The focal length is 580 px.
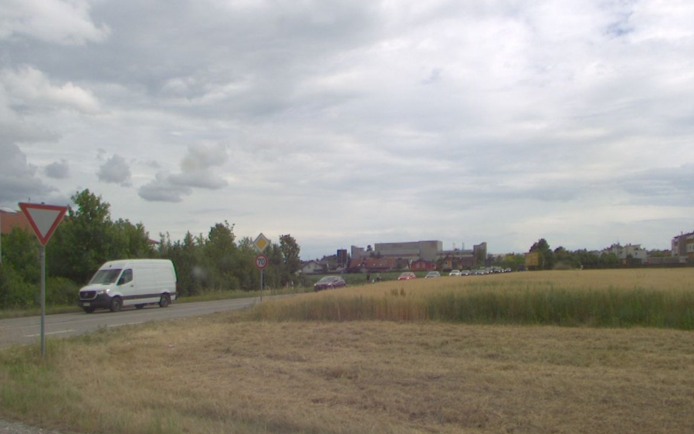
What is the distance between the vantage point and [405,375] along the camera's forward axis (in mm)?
8649

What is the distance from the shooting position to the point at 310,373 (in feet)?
30.5

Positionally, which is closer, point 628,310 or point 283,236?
point 628,310

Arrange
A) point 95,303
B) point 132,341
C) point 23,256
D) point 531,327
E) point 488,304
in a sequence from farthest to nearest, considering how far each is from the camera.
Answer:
point 23,256 > point 95,303 > point 488,304 > point 531,327 > point 132,341

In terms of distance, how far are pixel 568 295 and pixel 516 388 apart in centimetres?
975

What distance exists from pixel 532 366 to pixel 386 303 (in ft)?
27.9

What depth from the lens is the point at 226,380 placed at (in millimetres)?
8545

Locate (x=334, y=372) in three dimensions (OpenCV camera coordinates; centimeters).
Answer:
(-20, 236, 893)

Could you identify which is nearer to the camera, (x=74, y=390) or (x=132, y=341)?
(x=74, y=390)

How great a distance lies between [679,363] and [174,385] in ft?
27.6

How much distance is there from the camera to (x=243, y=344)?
1226cm

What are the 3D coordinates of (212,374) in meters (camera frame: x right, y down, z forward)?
(-2.13, 2.39, 8.90)

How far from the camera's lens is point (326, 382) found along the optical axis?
8.48m

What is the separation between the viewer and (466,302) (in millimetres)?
17726

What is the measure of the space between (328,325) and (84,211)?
31.6 meters

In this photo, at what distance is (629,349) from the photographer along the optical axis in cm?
1139

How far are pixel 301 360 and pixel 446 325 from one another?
21.6 ft

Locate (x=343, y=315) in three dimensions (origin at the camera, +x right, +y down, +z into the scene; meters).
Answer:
(-0.11, 3.00, 18.18)

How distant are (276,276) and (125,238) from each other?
2409 cm

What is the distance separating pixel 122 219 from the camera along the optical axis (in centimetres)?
5424

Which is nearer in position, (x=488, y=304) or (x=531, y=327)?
(x=531, y=327)

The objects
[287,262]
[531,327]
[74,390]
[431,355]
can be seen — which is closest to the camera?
[74,390]

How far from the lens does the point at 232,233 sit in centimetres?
5906
